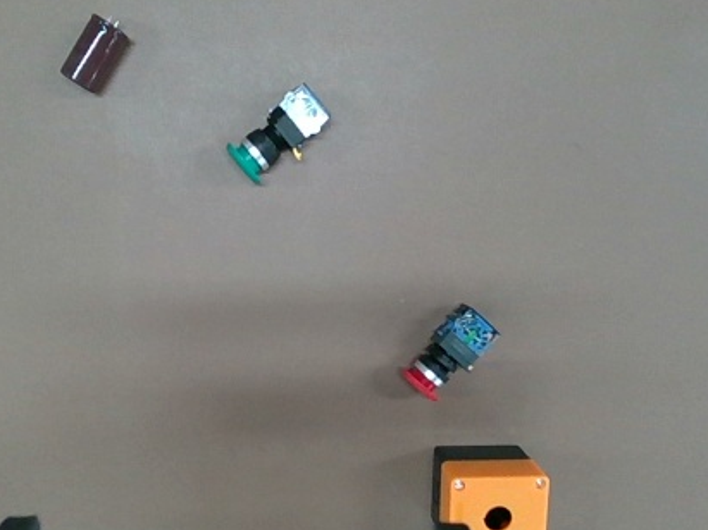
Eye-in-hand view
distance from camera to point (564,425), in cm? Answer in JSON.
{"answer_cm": 59.0}
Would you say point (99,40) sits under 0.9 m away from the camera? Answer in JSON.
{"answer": true}
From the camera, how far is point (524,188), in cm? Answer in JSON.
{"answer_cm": 55.8}
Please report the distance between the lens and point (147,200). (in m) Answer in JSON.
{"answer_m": 0.527}
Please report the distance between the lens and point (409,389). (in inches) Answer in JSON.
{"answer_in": 22.5}
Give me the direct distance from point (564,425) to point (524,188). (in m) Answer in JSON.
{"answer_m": 0.209}
